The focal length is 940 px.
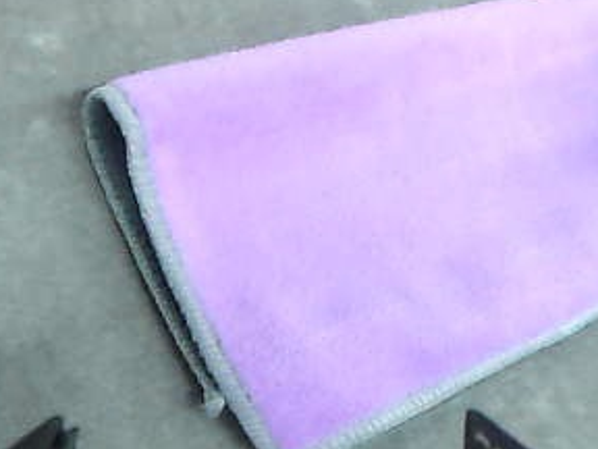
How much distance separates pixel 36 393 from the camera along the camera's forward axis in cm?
25.9

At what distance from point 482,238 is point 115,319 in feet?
0.434

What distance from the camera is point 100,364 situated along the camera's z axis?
270 millimetres

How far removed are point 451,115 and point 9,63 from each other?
15.4cm

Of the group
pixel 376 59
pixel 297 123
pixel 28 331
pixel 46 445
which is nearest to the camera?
pixel 46 445

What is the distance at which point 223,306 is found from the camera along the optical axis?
0.906 ft

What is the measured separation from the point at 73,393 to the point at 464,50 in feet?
0.624

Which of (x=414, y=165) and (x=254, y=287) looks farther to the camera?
(x=414, y=165)

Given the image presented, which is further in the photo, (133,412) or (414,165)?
(414,165)

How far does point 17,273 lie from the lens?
27.2 cm

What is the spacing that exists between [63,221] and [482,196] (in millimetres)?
147

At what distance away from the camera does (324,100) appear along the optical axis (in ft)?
1.035

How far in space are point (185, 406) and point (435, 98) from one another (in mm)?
143

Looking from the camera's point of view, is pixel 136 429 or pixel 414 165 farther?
pixel 414 165

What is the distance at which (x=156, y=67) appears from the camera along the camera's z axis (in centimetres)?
32.0

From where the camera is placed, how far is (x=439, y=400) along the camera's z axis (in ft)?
0.994

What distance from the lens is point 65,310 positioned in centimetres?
27.3

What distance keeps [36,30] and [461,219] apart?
0.157 m

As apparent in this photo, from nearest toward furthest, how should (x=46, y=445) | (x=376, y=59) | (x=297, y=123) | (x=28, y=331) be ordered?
(x=46, y=445)
(x=28, y=331)
(x=297, y=123)
(x=376, y=59)

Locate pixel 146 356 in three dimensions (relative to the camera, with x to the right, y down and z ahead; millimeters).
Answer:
(-45, 39, 277)

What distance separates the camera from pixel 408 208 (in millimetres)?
319

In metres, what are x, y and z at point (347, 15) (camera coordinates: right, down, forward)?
(0.019, -0.081, 0.366)

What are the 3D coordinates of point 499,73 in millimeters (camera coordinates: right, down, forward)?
(75, -57, 358)
